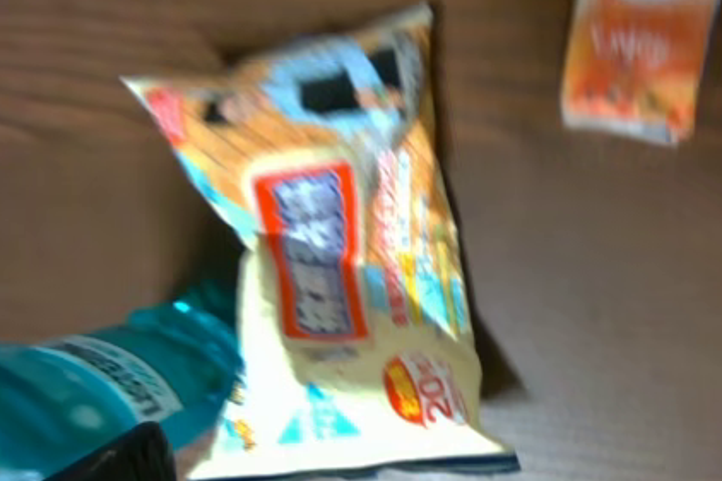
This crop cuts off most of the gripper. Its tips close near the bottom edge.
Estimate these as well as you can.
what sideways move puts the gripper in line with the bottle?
12.8 cm to the left, roughly.
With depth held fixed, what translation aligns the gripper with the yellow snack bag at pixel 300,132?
The move is 5.5 cm to the left and 2.6 cm up.
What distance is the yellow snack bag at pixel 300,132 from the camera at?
About 21.4 cm from the camera.
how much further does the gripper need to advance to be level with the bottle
Approx. 5.7 cm.
